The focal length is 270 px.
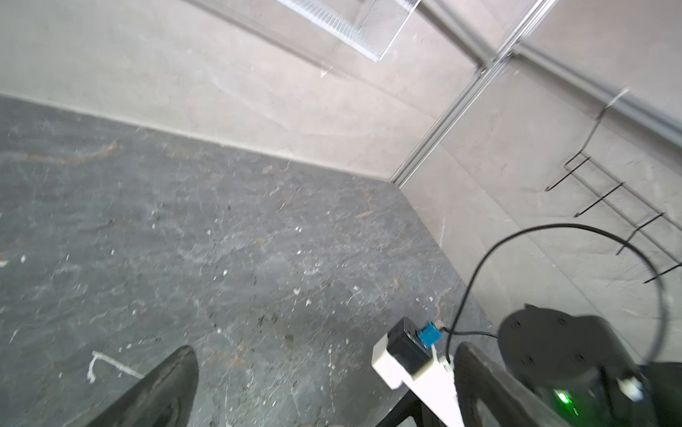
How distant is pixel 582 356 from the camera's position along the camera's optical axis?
175mm

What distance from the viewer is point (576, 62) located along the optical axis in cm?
63.9

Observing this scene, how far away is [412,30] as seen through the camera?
1.966 feet

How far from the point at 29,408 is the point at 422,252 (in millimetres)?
695

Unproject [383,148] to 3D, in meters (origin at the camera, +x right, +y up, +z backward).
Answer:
(0.128, 0.187, -0.832)

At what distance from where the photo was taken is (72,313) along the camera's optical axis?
259 millimetres

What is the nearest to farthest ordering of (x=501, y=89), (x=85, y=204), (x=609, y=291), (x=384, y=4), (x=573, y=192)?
(x=85, y=204), (x=384, y=4), (x=609, y=291), (x=573, y=192), (x=501, y=89)

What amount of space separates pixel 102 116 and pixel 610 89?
0.982m

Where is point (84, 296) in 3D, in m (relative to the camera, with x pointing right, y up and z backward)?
(-0.272, -0.082, -0.273)

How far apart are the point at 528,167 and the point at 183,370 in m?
0.821

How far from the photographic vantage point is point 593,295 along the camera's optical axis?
0.601 meters

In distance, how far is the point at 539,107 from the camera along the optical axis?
0.689m

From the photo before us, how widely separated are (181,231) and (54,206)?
140mm

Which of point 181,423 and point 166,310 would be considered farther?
point 166,310

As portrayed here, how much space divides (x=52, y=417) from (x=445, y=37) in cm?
84.9

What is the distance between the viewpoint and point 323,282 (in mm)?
469

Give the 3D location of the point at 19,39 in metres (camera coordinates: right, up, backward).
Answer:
(-0.451, 0.227, -0.349)

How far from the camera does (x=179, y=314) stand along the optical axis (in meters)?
0.312

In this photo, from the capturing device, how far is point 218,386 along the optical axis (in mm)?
290

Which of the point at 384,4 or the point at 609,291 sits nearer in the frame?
the point at 384,4

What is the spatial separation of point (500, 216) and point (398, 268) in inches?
13.31

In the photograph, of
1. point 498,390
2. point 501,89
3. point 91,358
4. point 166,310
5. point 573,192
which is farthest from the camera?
point 501,89

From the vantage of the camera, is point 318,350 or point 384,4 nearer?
point 318,350
